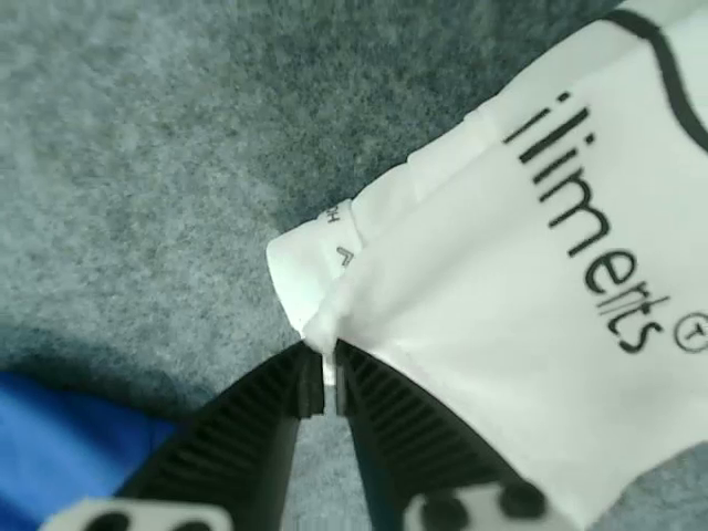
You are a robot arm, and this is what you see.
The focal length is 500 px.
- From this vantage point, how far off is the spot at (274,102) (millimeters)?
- Depth: 139 mm.
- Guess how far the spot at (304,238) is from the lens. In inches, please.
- About 5.3 in.
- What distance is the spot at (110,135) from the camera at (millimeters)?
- Approximately 141 mm.
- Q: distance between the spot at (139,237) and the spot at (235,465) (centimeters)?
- I'd say 9.2 cm.
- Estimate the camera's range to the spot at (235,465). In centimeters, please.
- The camera is 8.7 cm from the spot at (235,465).
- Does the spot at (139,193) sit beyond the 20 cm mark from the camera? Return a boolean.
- false
